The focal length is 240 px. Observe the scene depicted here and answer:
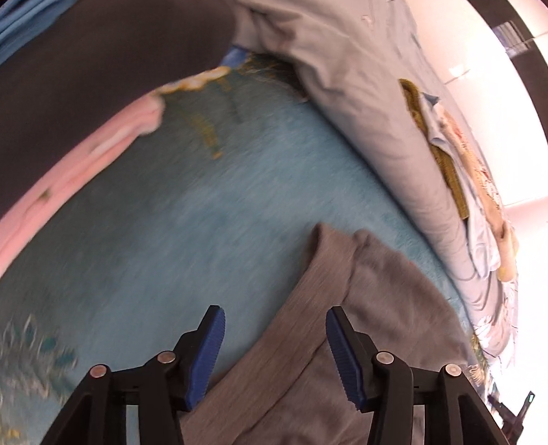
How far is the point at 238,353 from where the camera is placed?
0.543 ft

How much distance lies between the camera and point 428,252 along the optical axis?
336 mm

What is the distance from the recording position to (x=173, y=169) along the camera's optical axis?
0.183 meters

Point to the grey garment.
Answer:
(367, 285)

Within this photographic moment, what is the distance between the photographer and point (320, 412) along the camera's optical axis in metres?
0.149

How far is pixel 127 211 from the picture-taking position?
156 mm

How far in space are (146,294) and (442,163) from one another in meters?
0.459

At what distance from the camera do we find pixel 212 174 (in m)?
0.198

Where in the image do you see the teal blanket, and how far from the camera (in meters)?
(210, 225), 0.185 meters

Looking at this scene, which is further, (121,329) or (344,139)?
(344,139)

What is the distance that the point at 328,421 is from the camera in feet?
0.485

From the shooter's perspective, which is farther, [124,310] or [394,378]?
[124,310]

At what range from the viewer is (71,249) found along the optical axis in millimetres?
127

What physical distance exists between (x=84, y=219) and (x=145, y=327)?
0.296 ft

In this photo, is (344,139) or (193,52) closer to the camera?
(193,52)

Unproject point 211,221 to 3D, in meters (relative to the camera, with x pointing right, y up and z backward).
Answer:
(-0.049, 0.001, -0.186)

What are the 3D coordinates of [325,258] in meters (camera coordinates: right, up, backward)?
(0.042, -0.028, -0.193)

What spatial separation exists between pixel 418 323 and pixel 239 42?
16.20 inches

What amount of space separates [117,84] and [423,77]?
2.969 ft
